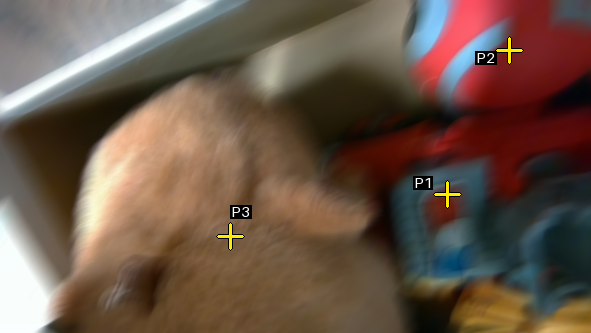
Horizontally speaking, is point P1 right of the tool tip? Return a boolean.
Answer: True
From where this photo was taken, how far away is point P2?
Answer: 9.6 cm.
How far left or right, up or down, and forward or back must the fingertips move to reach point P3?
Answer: Left: 0.5 cm, up: 3.4 cm, back: 1.5 cm.
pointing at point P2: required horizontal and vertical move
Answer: Right: 7.3 cm, up: 6.6 cm.
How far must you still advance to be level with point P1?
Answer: 1.8 cm.
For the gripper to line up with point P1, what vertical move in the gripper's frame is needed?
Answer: Up: 2.6 cm.
